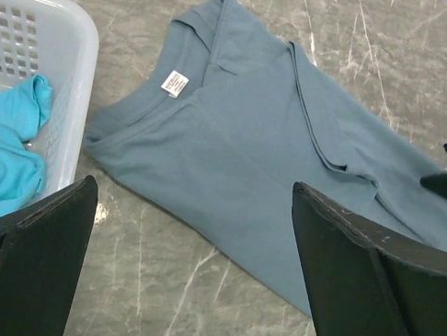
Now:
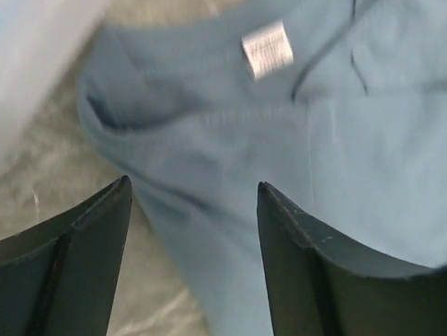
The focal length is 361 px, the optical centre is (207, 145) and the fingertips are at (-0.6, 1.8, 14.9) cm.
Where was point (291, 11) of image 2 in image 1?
[176, 65]
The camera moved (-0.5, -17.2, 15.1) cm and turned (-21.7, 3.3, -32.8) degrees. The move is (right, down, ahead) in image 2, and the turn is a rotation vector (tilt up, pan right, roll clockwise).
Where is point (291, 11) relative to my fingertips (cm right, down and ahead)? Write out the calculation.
In image 1: (176, 65)
Lens distortion: small
With the camera's turn undone = (176, 65) rotated by (21.7, -3.3, 32.8) degrees = (249, -104)
Shift in y = -104 - 11 = -115 px
Pixels from centre = -104 - 145 = -249 px
Depth = (focal length · move down - pixels from centre · move ahead) / shift = (361 · (-17.2) - (-249) · 15.1) / (-115) = (-6209.2 - (-3759.9)) / (-115) = -2449.3 / (-115) = 21.3 cm
Right of the camera = (x - centre x) · depth / focal length = (291 - 207) · 21.3 / 361 = 5.0 cm
Down from the camera = (y - centre y) · depth / focal length = (11 - 145) · 21.3 / 361 = -7.9 cm
From the fingertips = (right, down, depth) - fingertips = (5.0, -7.9, 21.3) - (-0.6, 1.8, 14.9) = (5.6, -9.7, 6.4) cm
If I closed now, would that point be between the fingertips? no
